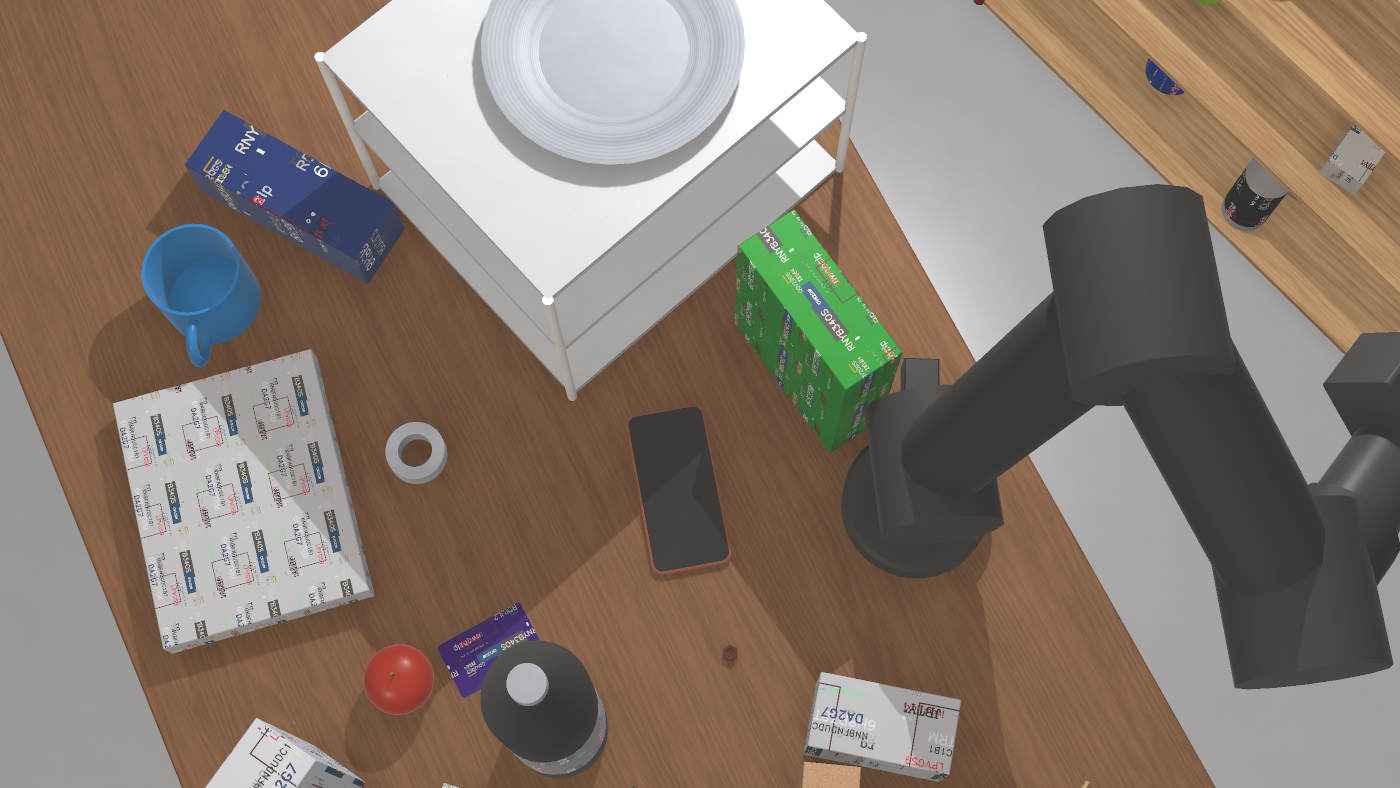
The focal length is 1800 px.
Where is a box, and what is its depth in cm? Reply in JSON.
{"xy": [296, 196], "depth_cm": 170.9}
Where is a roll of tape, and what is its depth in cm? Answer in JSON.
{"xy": [410, 435], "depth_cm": 169.4}
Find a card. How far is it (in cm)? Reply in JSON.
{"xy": [484, 646], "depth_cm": 165.3}
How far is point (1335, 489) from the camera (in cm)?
124.0
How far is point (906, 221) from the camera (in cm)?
249.3
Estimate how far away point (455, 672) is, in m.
1.646
